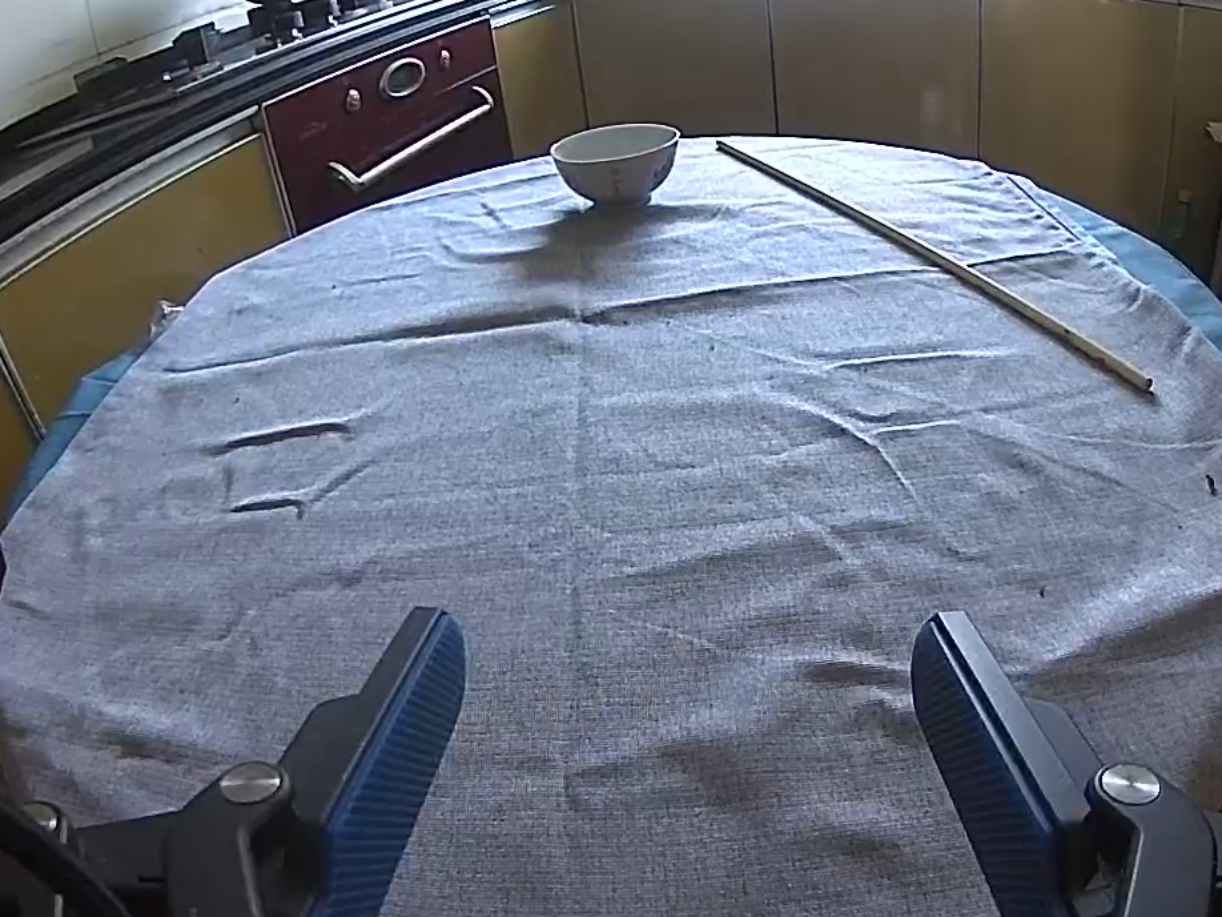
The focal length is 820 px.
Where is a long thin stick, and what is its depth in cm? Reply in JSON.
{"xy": [1129, 373], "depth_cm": 42.4}
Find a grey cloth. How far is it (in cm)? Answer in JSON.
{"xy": [692, 451], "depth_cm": 41.5}
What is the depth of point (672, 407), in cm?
45.0
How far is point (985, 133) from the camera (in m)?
1.509
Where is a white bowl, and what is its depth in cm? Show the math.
Pixel: (611, 163)
Opposite edges: (556, 167), (673, 161)
Span in pixels = √((673 - 556)² + (167 - 161)²) = 117 px
Actual span ≈ 10.2 cm
Depth = focal length × actual span / span in pixels = 820 × 10.2 / 117 = 71.5 cm
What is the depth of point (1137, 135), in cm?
140.1
